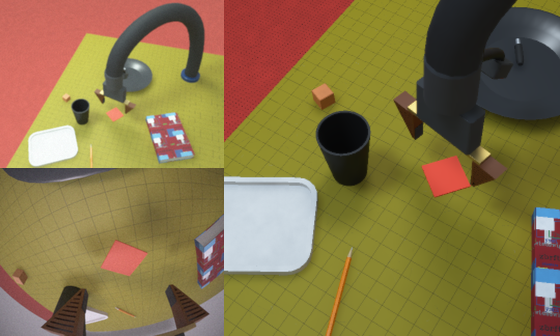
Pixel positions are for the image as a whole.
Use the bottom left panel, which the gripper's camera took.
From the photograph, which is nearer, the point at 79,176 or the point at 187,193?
the point at 79,176

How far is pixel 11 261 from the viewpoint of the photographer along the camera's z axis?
148 millimetres

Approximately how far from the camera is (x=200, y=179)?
7.8 cm

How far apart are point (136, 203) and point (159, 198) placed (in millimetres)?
31

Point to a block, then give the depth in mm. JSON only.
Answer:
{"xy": [19, 276], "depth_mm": 148}

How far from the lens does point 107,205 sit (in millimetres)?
107

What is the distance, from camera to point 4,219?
9.5 centimetres

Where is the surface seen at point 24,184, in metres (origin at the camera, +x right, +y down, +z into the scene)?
(-0.113, -0.087, 0.076)

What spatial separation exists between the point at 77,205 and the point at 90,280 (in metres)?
0.13

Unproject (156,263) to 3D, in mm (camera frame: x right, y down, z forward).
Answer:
(77, 20, 164)

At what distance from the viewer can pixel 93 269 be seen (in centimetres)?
16.4

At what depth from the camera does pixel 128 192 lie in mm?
99

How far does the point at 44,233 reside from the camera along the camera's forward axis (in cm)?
12.1

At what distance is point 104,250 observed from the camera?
0.469ft

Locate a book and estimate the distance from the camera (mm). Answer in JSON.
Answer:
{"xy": [210, 253], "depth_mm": 122}

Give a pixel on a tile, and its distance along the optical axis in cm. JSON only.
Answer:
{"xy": [123, 258], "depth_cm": 15.0}

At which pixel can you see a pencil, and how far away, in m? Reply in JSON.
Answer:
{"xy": [125, 312], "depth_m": 0.277}

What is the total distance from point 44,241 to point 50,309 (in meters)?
0.31

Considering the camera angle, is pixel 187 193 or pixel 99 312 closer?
pixel 187 193

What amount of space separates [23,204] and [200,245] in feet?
0.90

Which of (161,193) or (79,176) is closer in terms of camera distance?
(79,176)
